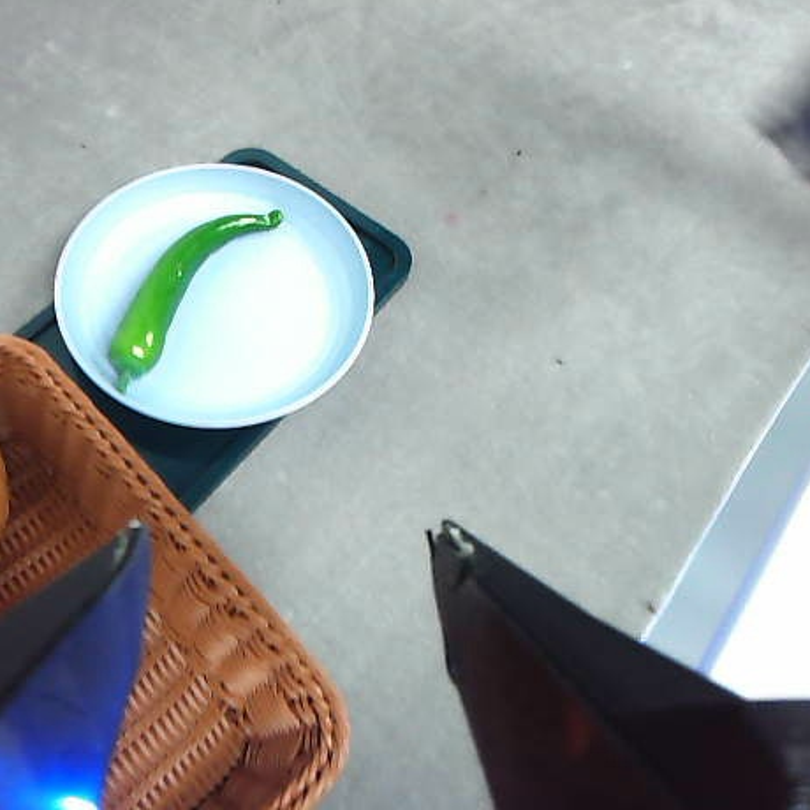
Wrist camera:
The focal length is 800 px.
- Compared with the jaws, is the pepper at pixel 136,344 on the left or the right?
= left
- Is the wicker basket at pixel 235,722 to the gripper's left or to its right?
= left
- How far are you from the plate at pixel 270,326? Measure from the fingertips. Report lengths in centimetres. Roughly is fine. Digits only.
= 40
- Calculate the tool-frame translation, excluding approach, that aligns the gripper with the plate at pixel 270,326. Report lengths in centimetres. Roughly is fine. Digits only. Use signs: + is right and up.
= -2, -7
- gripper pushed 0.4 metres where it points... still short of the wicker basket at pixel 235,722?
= Nope
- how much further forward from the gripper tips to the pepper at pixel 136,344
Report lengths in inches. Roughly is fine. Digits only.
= 14
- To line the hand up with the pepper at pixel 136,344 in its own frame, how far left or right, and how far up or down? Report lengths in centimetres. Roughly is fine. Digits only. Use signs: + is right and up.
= -10, -7
